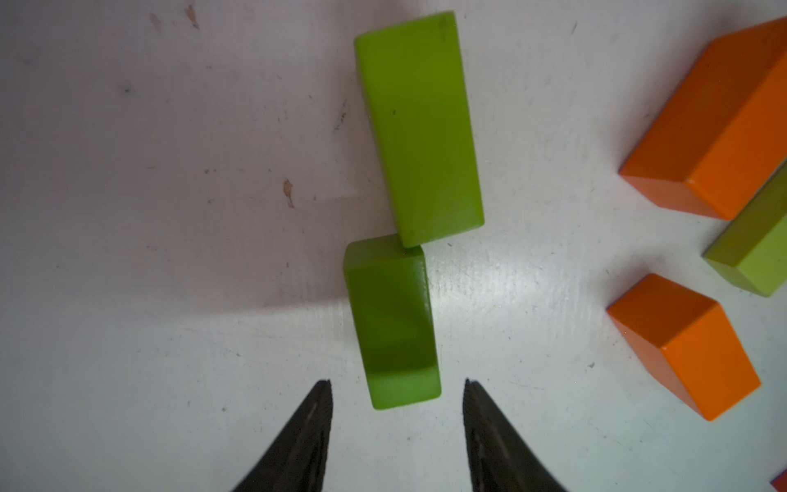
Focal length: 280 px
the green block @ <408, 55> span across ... 1.1 inches
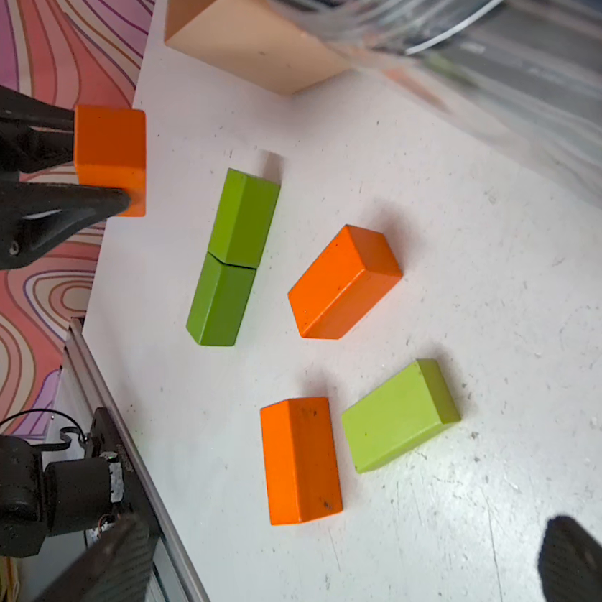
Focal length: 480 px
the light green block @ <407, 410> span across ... 1.2 inches
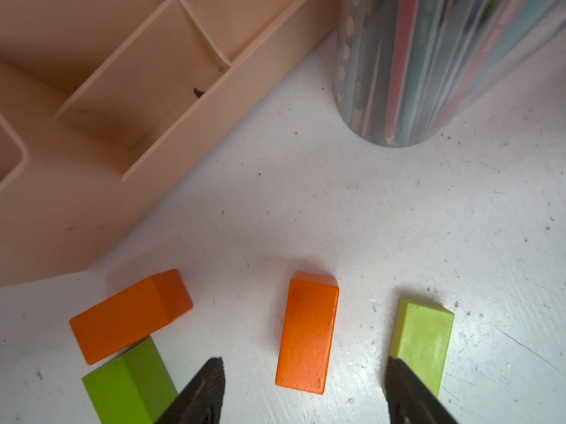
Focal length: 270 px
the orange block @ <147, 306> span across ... 1.2 inches
